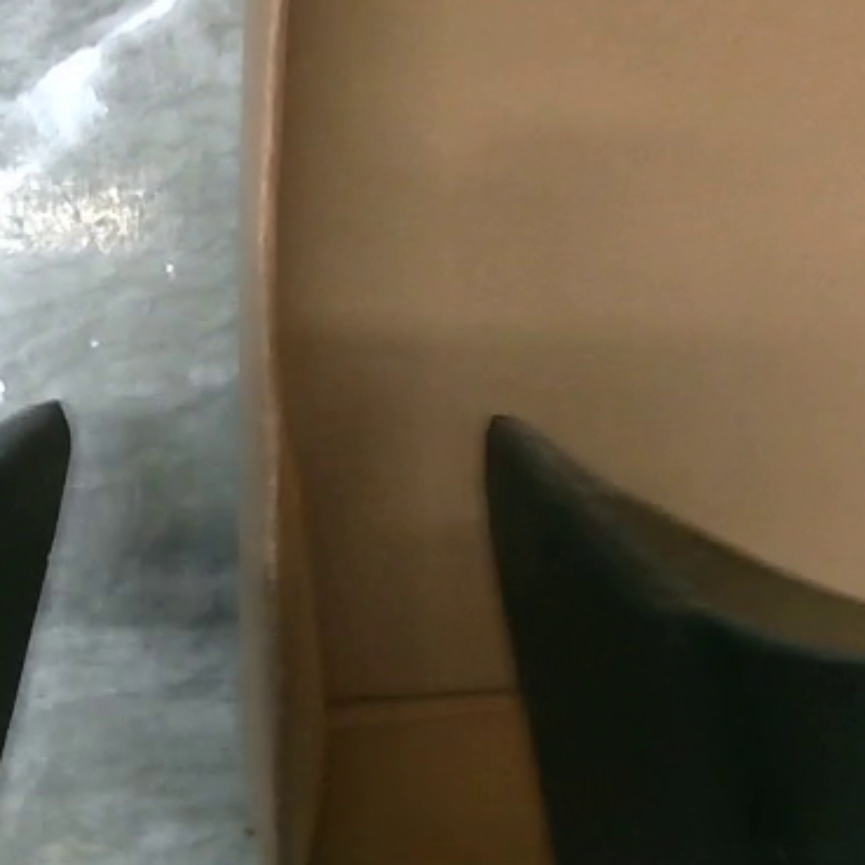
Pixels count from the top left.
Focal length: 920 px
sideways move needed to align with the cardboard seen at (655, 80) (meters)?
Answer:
0.077 meters right
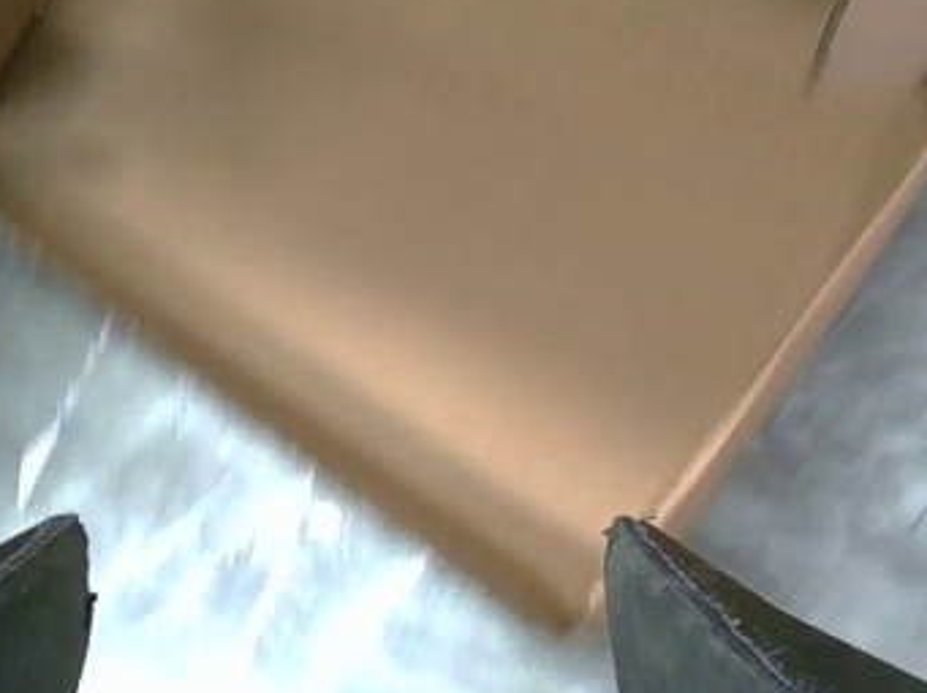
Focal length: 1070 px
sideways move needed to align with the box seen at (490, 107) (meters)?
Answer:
0.034 meters right
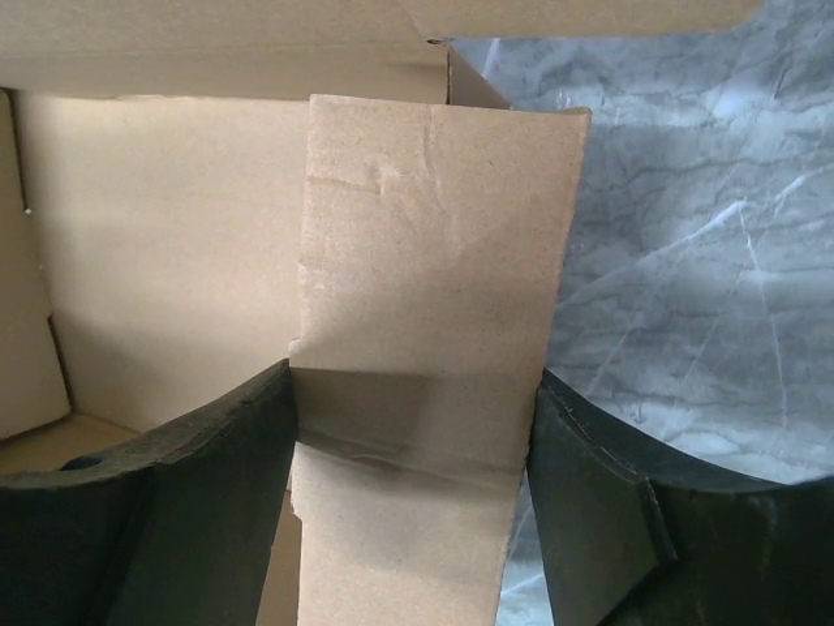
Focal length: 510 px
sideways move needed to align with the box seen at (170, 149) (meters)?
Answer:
0.107 meters left
